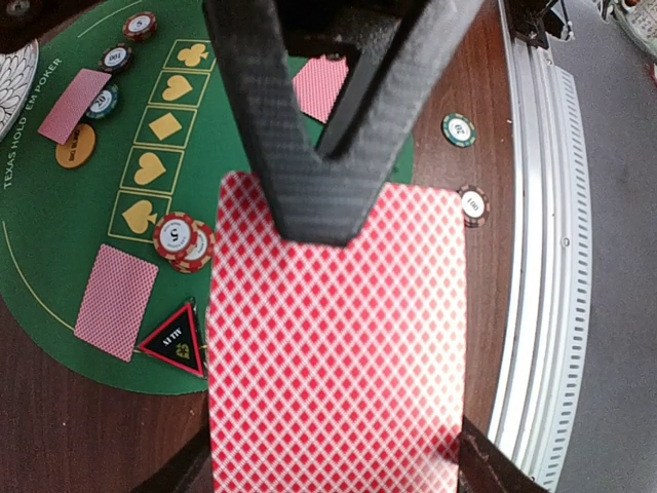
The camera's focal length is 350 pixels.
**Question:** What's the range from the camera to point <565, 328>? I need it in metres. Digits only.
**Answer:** 0.323

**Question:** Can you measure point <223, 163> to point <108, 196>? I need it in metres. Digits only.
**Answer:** 0.114

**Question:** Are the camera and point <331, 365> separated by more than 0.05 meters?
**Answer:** Yes

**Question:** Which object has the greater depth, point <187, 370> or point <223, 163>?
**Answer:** point <223, 163>

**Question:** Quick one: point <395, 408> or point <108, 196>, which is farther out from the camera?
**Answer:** point <108, 196>

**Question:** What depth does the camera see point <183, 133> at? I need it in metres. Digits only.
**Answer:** 0.287

